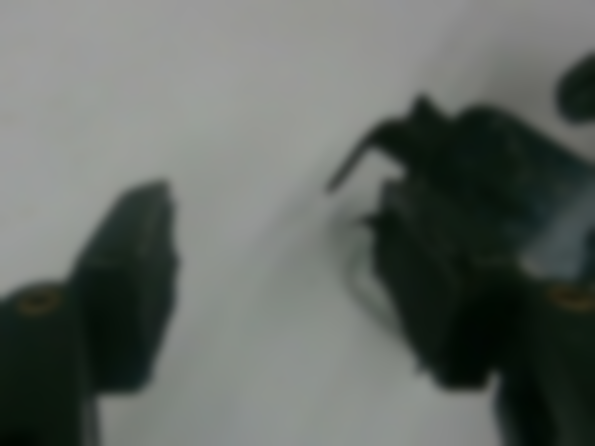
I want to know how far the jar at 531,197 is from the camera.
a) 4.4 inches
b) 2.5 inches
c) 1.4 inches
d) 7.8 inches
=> d) 7.8 inches
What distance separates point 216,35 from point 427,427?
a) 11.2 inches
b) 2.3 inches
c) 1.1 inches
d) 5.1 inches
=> a) 11.2 inches
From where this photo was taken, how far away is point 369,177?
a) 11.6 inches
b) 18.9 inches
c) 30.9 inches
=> a) 11.6 inches
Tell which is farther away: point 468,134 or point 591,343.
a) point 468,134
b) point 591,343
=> a) point 468,134
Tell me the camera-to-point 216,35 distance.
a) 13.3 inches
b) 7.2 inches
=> a) 13.3 inches
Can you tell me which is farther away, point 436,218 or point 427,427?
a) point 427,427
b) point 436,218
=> a) point 427,427
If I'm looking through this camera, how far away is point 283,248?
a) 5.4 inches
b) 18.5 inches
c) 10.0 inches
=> c) 10.0 inches
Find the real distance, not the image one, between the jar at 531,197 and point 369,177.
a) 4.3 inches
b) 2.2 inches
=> a) 4.3 inches
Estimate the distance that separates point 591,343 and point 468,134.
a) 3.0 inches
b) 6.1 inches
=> b) 6.1 inches
